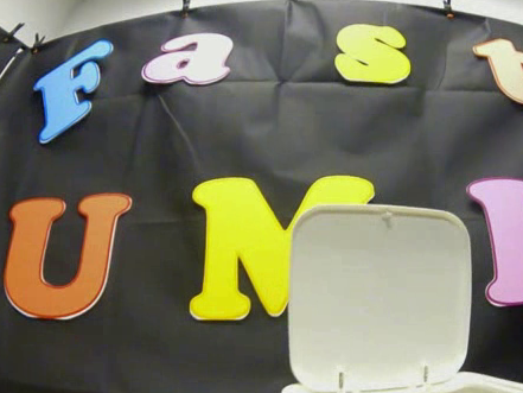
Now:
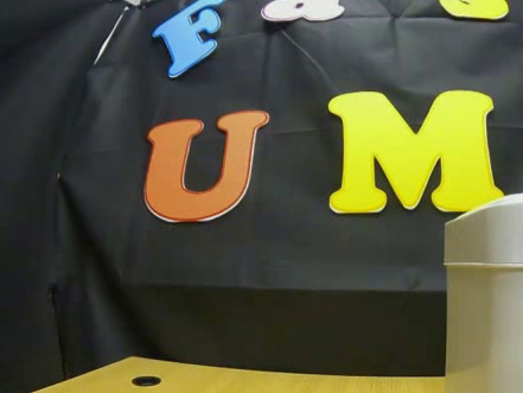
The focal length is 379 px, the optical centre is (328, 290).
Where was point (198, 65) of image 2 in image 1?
[69, 131]
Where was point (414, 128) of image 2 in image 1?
[283, 223]
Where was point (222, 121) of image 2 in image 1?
[84, 204]
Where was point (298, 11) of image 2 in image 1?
[180, 71]
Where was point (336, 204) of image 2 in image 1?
[196, 310]
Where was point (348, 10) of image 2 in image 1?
[233, 71]
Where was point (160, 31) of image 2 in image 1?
[41, 84]
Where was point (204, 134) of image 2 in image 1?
[65, 218]
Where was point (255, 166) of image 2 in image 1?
[114, 261]
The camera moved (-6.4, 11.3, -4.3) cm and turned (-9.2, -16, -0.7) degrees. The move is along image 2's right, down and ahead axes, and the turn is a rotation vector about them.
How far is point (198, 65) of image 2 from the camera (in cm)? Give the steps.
Same point in image 1: (69, 131)
Lens distortion: too large to triangulate
Estimated depth ≈ 75.2 cm
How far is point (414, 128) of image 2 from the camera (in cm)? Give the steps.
Same point in image 1: (283, 223)
Lens distortion: too large to triangulate
Estimated depth ≈ 66.3 cm
